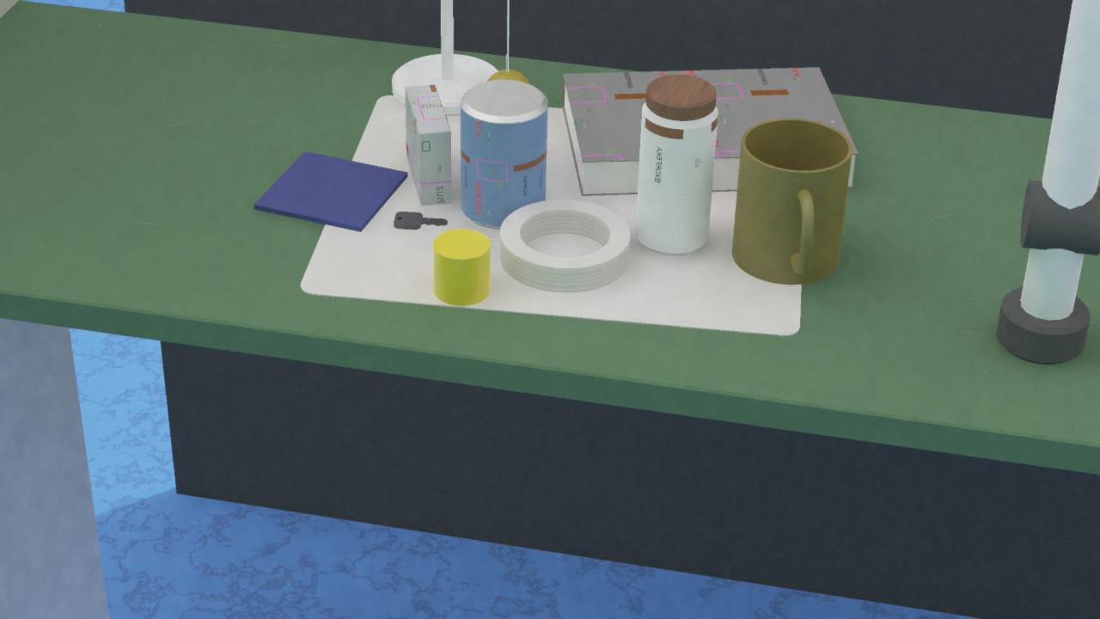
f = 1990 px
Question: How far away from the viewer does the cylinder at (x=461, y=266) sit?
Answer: 5.2 ft.

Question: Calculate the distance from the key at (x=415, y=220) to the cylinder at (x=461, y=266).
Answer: Around 0.5 ft, point to point.

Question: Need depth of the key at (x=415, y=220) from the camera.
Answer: I'd say 5.6 ft.

